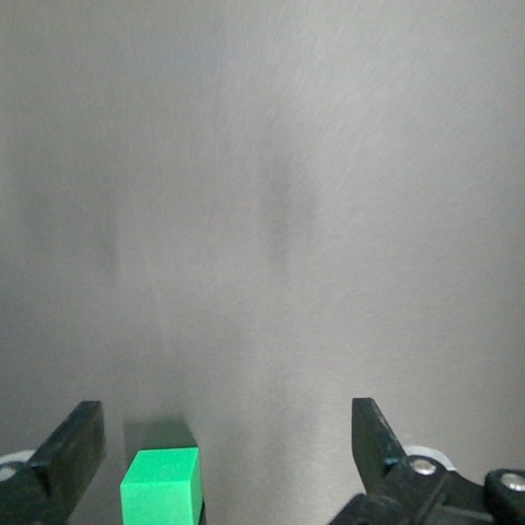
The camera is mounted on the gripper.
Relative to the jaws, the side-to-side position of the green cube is 0.04m to the left.
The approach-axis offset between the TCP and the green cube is 0.04m.
